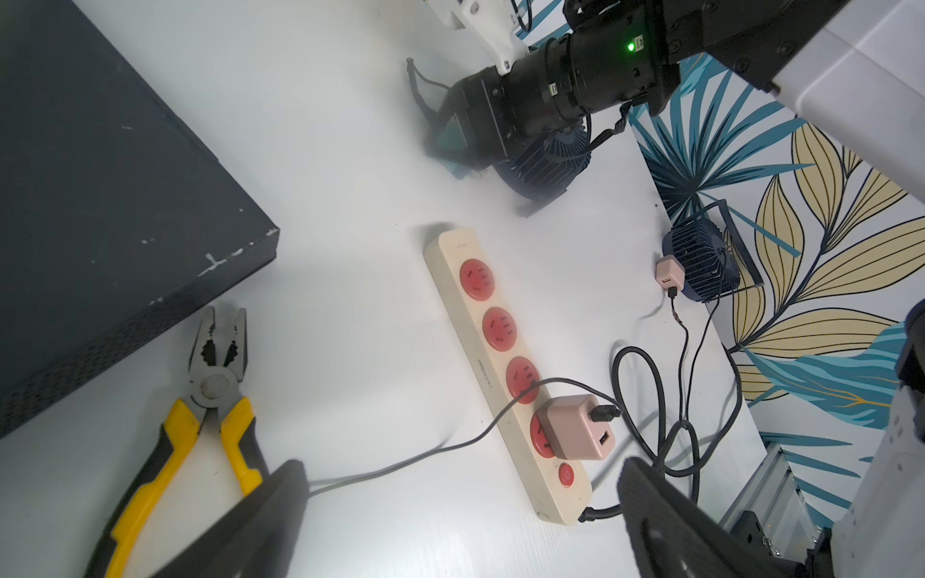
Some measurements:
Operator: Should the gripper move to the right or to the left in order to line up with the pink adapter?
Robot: right
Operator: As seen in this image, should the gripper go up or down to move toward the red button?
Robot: down
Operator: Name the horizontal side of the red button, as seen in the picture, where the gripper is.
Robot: left
